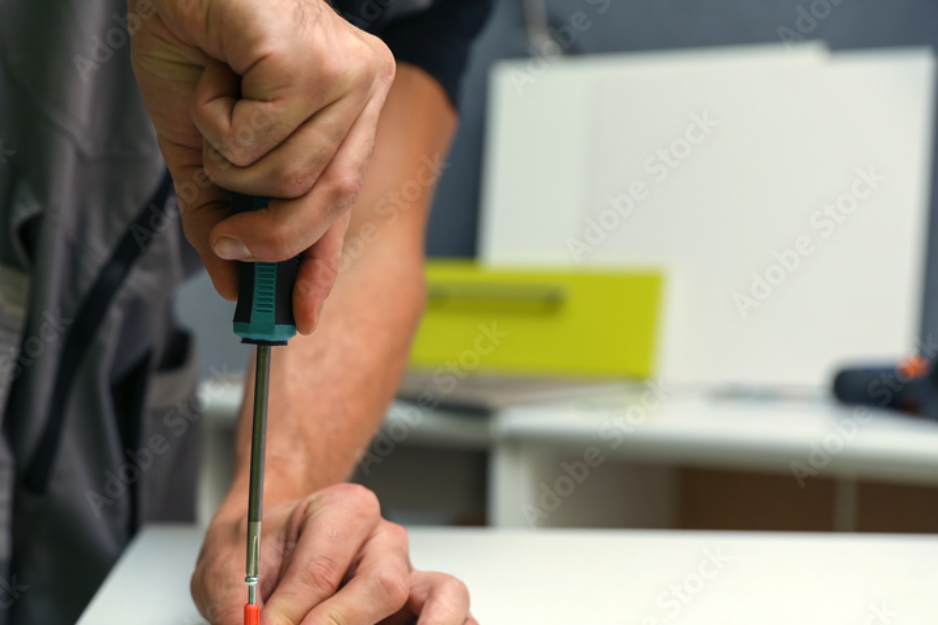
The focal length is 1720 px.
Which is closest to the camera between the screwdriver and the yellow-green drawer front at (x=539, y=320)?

the screwdriver

